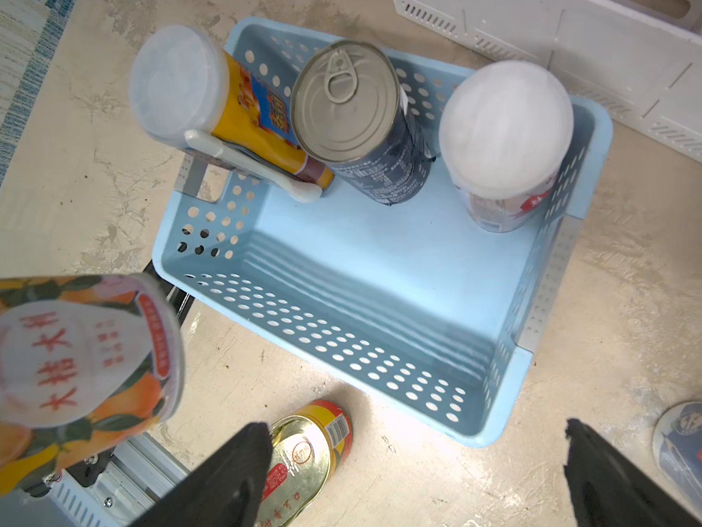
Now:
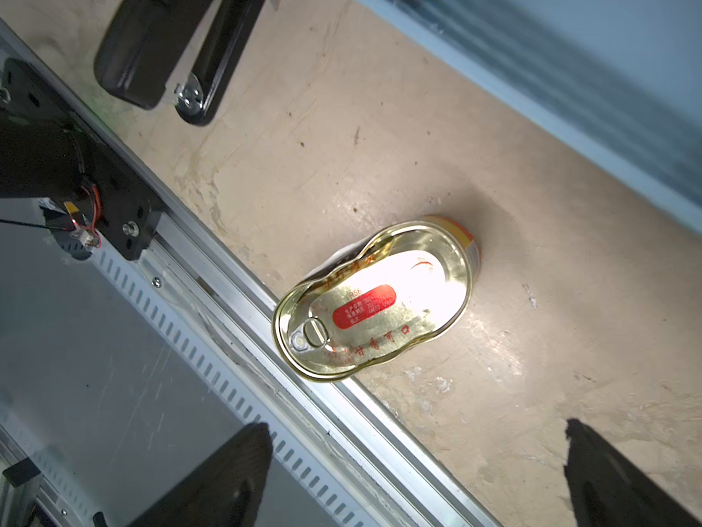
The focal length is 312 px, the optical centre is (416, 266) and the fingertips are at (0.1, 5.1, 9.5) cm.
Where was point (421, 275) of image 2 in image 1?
[301, 452]
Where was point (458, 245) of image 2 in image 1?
[319, 425]
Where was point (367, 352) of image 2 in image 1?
[273, 523]
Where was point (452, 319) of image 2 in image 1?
[323, 481]
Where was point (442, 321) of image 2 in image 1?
[318, 483]
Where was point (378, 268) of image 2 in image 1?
[273, 453]
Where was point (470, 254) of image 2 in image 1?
[332, 428]
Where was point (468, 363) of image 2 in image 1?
[360, 511]
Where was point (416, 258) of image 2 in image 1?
[296, 440]
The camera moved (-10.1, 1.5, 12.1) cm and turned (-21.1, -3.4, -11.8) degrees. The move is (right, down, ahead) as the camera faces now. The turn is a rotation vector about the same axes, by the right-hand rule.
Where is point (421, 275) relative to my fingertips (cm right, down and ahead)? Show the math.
In image 1: (301, 452)
Lens distortion: small
With the camera's turn undone = (301, 452) rotated by (21.1, 3.4, 11.8) degrees = (314, 297)
Disparity in x = 314 - 421 = -107 px
Pixels from centre = 314 - 416 = -102 px
Depth = (focal length * move right - pixels from centre * move ahead) / disparity = (312 * (-10.1) - (-102) * 12.1) / (-107) = (-3151.2 - (-1234.2)) / (-107) = -1917 / (-107) = 17.9 cm
Right of the camera = (x - centre x) * depth / focal length = (421 - 416) * 17.9 / 312 = 0.3 cm
Down from the camera = (y - centre y) * depth / focal length = (275 - 266) * 17.9 / 312 = 0.5 cm
Offset = (right, down, depth) - fingertips = (0.3, 0.5, 17.9) - (0.1, 5.1, 9.5) = (0.2, -4.6, 8.4) cm
Is that point where the fingertips would close? no
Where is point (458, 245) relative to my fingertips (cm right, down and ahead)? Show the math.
In image 1: (319, 425)
Lens distortion: small
With the camera's turn undone = (319, 425) rotated by (21.1, 3.4, 11.8) degrees = (331, 279)
Disparity in x = 331 - 458 = -127 px
Pixels from centre = 331 - 416 = -85 px
Depth = (focal length * move right - pixels from centre * move ahead) / disparity = (312 * (-10.1) - (-85) * 12.1) / (-127) = (-3151.2 - (-1028.5)) / (-127) = -2122.7 / (-127) = 16.7 cm
Right of the camera = (x - centre x) * depth / focal length = (458 - 416) * 16.7 / 312 = 2.2 cm
Down from the camera = (y - centre y) * depth / focal length = (245 - 266) * 16.7 / 312 = -1.1 cm
Offset = (right, down, depth) - fingertips = (2.2, -1.1, 16.7) - (0.1, 5.1, 9.5) = (2.1, -6.2, 7.2) cm
Is that point where the fingertips would close? no
